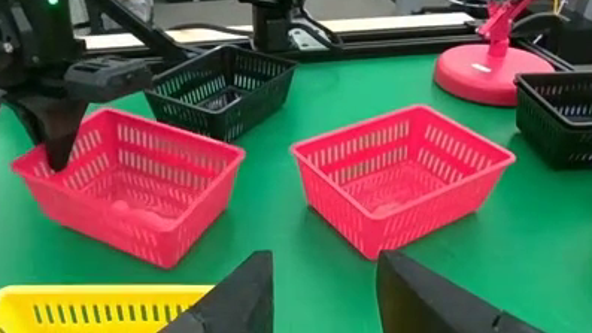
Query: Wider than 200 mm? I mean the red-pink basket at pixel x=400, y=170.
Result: no
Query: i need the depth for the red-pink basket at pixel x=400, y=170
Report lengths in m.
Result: 0.462 m
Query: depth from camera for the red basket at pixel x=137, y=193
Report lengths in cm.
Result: 43.4 cm
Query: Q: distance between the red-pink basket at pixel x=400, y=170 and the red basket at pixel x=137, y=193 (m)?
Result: 0.246 m
